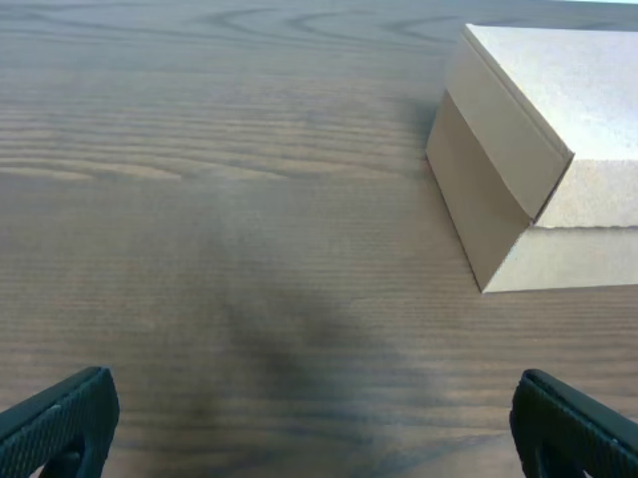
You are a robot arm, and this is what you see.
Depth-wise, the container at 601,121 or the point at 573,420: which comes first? The point at 573,420
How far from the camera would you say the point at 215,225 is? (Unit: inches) ~11.0 inches
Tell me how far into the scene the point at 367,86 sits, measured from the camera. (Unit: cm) ~39.9 centimeters
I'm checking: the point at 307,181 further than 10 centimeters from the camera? Yes
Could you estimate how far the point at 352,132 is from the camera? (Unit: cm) ~35.3 centimeters
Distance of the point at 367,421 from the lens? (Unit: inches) ~8.2 inches
